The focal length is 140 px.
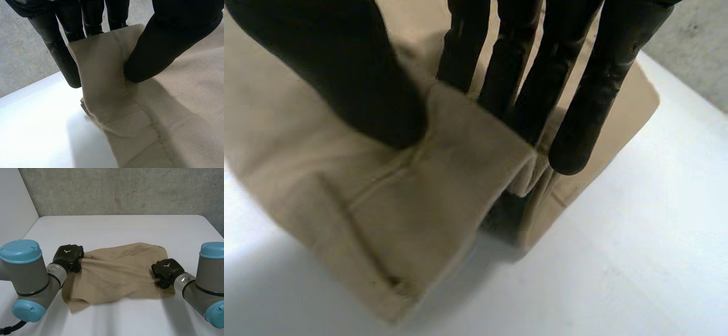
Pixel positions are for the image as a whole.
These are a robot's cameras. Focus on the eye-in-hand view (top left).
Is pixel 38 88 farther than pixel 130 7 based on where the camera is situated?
No

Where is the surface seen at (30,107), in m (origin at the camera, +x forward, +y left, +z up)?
(0.418, 0.249, -0.068)

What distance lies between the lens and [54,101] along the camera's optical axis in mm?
397

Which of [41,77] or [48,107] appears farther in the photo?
[41,77]

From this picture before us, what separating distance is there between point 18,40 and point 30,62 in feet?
0.31

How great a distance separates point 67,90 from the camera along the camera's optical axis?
43.0cm

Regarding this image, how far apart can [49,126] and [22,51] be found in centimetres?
42.5

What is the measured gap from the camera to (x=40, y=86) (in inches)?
21.61

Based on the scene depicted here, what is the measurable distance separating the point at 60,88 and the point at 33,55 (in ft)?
0.81

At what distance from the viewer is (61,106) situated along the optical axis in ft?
1.18

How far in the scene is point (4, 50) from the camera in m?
0.55

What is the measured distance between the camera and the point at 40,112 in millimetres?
371

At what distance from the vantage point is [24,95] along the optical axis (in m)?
0.52

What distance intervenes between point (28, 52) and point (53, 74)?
0.443 ft

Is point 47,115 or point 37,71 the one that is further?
point 37,71

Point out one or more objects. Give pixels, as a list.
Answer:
- shorts (104, 69)

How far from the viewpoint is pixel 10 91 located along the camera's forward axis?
1.950 ft

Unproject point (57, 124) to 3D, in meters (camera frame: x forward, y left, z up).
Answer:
(0.300, 0.120, -0.086)
